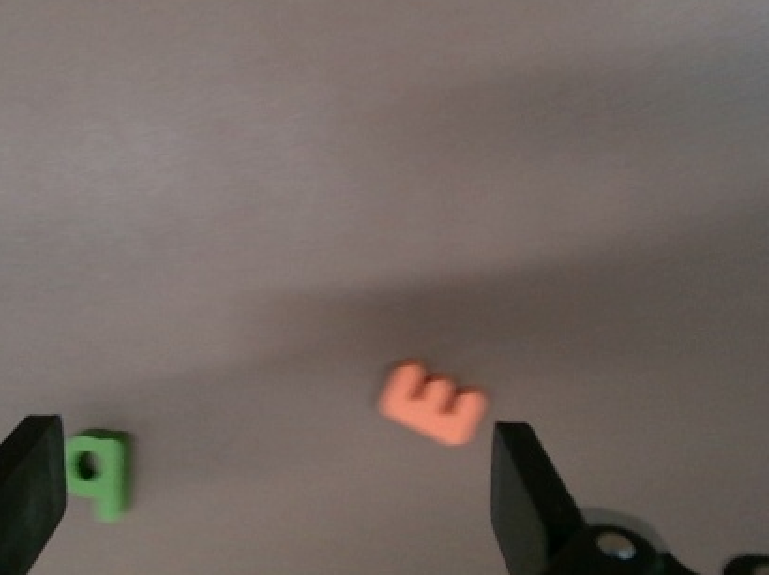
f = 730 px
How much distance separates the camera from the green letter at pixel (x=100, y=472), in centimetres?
27.6 centimetres
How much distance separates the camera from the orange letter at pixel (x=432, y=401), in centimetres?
25.8 centimetres
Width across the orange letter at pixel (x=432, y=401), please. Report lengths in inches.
0.9 inches
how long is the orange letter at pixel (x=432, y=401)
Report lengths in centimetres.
3.7 centimetres
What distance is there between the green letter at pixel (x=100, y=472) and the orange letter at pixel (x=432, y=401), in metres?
0.129 metres
